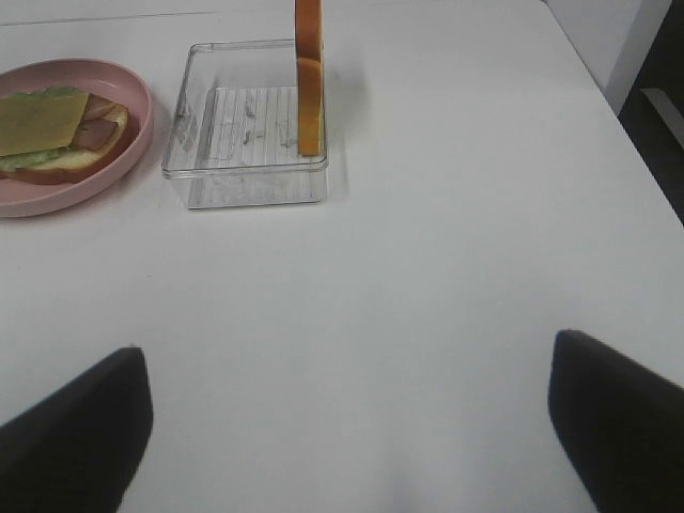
Operator: Please tell me the depth of pixel (282, 454) as seen from the camera.
Robot: approx. 32.2 centimeters
Operator: What distance separates pixel (121, 215) from the camera?
Robot: approx. 45.4 centimeters
Operator: I want the depth gap: how far behind pixel (351, 370) is pixel (74, 270)?
Robot: approx. 6.1 centimeters
Operator: Compute the depth of pixel (184, 47) in camera coordinates.
Robot: approx. 63.0 centimeters
Operator: Looking at this photo, what's the depth of pixel (436, 33)?
Robot: approx. 62.5 centimeters
